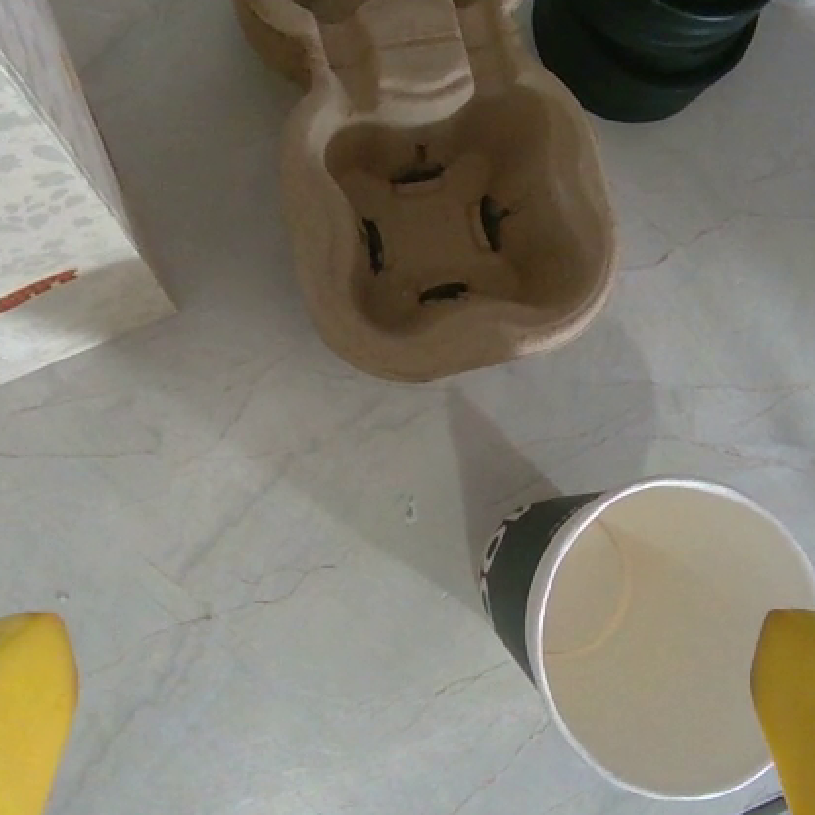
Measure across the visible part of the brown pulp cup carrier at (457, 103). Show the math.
Physical span ~ 9.7 cm
Edges: (283, 145), (556, 80)
Span in pixels = sqrt((556 - 283)**2 + (145 - 80)**2) = 281 px
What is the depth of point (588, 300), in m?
0.26
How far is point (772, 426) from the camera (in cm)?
34.5
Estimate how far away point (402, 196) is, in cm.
29.3
